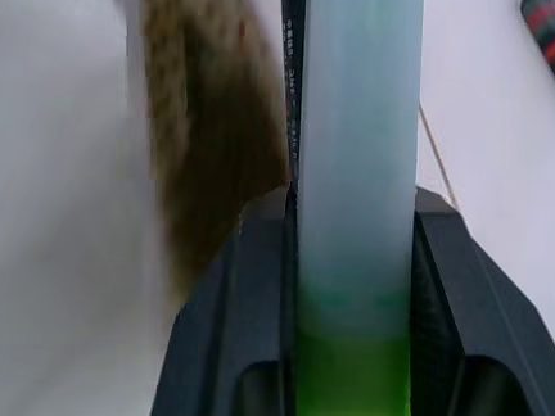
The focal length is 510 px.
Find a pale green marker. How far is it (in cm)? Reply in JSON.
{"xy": [365, 1], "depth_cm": 7.2}
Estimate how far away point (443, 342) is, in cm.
6.2
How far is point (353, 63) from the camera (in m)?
0.07
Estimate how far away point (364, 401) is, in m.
0.07
